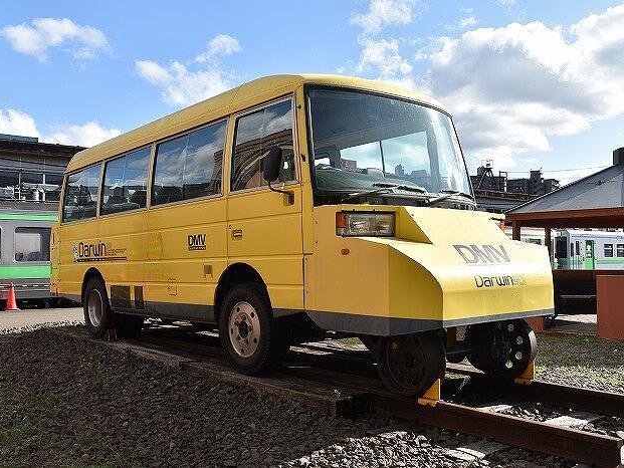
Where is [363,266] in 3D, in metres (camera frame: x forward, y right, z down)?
(5.17, 0.41, 0.26)

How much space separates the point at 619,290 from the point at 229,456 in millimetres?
8693

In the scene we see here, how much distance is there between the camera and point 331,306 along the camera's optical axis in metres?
5.51

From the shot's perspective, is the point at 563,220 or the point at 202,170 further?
the point at 563,220

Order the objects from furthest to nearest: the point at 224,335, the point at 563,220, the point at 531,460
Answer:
the point at 563,220, the point at 224,335, the point at 531,460

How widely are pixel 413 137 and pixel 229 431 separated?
130 inches

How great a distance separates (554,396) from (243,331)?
3013 mm

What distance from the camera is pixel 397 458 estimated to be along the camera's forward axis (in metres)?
4.51

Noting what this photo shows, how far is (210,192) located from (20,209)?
15.1m

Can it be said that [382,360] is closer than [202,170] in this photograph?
Yes

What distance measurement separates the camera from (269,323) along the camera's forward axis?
628cm

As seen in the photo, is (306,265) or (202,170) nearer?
(306,265)

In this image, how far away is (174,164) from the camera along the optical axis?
8.03 metres

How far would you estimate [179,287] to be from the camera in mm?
7706

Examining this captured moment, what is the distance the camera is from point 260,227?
6359 millimetres

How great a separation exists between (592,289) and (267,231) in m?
10.3

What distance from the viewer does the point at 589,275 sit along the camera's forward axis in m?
15.1

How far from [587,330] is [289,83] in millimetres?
8528

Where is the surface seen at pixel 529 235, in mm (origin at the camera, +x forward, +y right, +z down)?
(29293, 9761, 67)

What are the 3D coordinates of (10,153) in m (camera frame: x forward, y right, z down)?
(33.17, -15.27, -4.10)

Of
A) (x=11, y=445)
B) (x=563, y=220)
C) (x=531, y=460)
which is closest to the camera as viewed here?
(x=531, y=460)

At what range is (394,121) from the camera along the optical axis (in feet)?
21.1

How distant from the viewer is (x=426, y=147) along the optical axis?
653 cm
